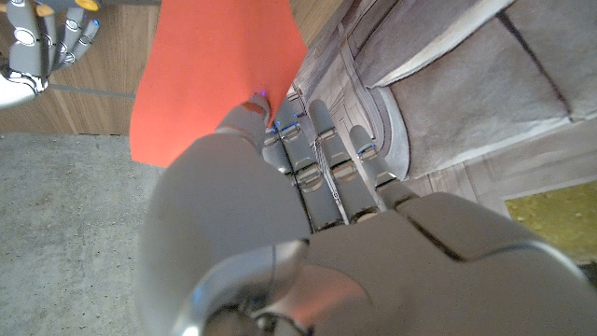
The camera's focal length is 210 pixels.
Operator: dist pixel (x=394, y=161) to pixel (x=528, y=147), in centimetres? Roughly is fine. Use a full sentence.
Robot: The distance of pixel (x=394, y=161) from pixel (x=528, y=147) is about 18 cm.
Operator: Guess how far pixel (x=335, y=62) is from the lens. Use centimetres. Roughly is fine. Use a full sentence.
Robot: Pixel (x=335, y=62) appears at a camera distance of 49 cm.
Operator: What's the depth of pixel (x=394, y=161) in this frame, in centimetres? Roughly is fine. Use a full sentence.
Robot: The distance from the camera to pixel (x=394, y=161) comes out to 41 cm.
